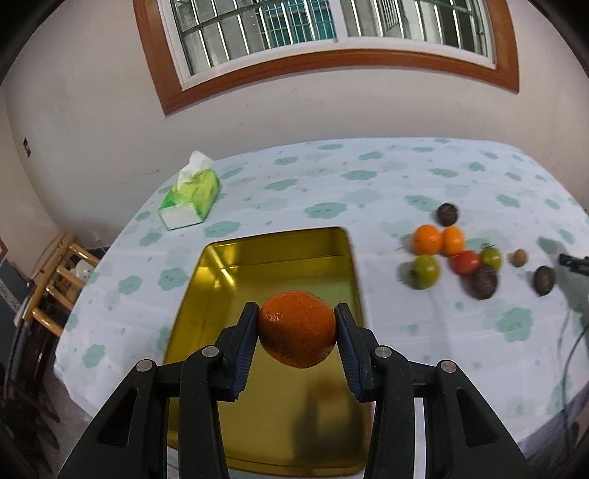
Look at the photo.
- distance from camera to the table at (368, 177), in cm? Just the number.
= 41.0
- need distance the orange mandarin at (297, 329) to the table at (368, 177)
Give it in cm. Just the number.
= 38.6
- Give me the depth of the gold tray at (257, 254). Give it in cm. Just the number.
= 28.4
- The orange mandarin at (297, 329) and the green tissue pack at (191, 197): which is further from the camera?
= green tissue pack
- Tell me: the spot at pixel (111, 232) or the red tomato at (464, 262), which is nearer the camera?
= red tomato at (464, 262)
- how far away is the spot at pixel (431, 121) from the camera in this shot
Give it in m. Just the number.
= 0.643
